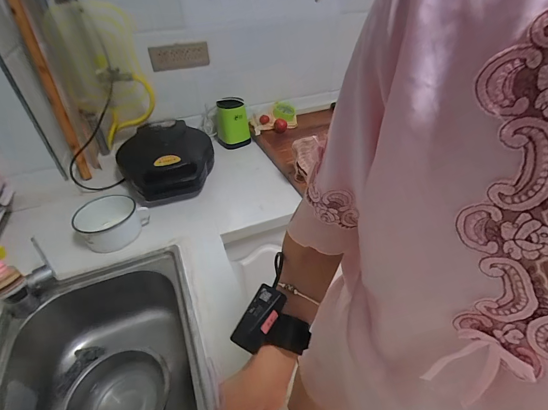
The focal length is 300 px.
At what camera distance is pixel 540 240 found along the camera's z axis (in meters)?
0.155

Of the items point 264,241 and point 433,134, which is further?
point 264,241

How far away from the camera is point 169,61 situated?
1105 millimetres

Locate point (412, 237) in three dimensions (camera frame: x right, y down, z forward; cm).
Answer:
(9.7, 2.3, 20.9)

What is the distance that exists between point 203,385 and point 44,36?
0.995 meters

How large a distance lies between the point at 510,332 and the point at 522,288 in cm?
3.7

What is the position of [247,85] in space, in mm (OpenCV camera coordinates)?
(-124, -561, 1404)

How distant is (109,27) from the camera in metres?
0.844

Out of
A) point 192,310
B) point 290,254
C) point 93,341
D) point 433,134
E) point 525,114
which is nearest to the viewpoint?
point 525,114

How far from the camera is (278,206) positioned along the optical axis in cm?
92.0

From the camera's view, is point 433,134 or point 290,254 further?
point 290,254

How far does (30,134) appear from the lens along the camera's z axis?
841 millimetres

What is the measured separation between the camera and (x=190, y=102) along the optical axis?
136.4cm

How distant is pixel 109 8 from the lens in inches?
30.41

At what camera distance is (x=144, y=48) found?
3.284 ft

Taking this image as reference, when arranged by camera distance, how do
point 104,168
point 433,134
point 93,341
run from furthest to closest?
point 104,168 > point 93,341 > point 433,134

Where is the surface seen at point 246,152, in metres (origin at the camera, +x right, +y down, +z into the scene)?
(-0.113, -0.215, 1.210)

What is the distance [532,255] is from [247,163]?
0.977 meters

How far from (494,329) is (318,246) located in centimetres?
17.9

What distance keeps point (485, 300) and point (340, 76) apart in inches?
65.72

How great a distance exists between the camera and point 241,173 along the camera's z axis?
100.9 cm

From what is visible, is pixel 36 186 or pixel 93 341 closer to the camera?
pixel 93 341

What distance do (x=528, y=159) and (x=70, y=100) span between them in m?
1.139
